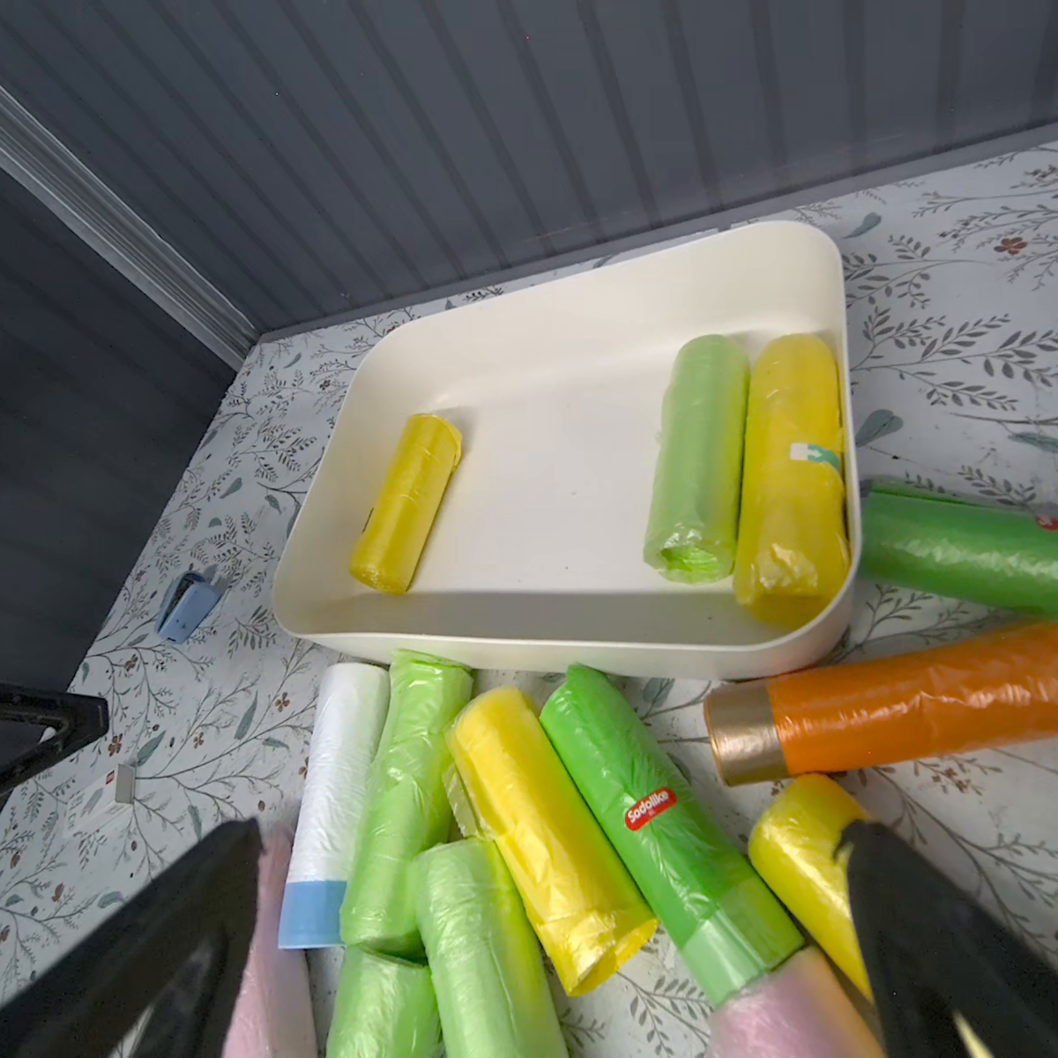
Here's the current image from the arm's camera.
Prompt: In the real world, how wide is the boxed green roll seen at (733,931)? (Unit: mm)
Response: 42 mm or so.

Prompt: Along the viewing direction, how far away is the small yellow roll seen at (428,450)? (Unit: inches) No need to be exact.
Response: It's about 18 in away.

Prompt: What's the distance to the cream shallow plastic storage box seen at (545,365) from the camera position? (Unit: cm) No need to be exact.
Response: 49 cm from the camera.

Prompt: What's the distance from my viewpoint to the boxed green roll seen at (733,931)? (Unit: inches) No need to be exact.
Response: It's roughly 9 in from the lens.

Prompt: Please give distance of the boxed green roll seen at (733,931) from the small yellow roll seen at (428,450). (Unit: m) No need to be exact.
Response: About 0.35 m apart.

